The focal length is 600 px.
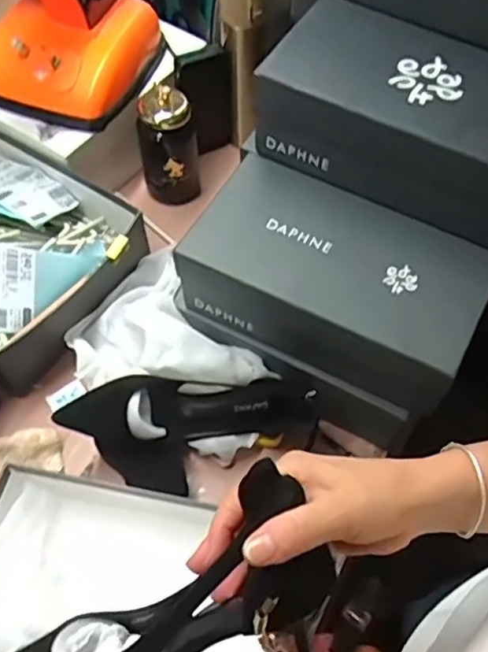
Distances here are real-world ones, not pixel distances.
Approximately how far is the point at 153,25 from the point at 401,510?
2.570 feet

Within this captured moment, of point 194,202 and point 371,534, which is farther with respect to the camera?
point 194,202

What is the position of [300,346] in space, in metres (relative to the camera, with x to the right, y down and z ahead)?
(0.059, 0.022, 0.627)

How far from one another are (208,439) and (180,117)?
41.3 centimetres

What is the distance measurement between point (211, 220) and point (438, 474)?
14.20 inches

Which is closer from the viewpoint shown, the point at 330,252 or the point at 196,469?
the point at 330,252

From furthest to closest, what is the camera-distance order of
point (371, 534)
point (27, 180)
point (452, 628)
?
point (27, 180) → point (452, 628) → point (371, 534)

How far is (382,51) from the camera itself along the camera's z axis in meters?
0.629

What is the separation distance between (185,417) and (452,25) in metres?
0.490

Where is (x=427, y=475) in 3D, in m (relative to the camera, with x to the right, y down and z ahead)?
(0.105, 0.086, 0.335)

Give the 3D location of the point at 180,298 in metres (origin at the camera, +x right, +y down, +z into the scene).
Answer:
(-0.070, -0.029, 0.684)

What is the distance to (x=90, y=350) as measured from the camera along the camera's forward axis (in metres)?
0.707

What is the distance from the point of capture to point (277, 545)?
30.1 centimetres

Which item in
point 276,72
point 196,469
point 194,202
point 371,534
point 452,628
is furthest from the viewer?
point 194,202

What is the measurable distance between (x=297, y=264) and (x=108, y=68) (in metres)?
0.402

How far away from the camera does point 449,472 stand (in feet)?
1.117

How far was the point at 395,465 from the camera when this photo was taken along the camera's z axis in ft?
1.122

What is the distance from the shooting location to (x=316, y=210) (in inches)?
24.79

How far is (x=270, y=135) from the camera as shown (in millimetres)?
654

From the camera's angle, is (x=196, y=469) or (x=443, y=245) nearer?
(x=443, y=245)

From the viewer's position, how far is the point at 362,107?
0.583m

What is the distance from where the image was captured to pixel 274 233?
0.621 metres

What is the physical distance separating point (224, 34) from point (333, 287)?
434mm
